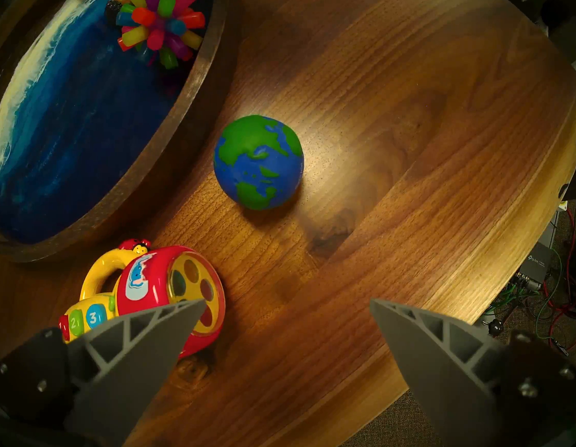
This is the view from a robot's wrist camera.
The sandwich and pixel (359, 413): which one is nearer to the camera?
No sandwich in view.
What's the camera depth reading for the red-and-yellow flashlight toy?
5.4 inches.
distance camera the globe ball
5.9 inches.
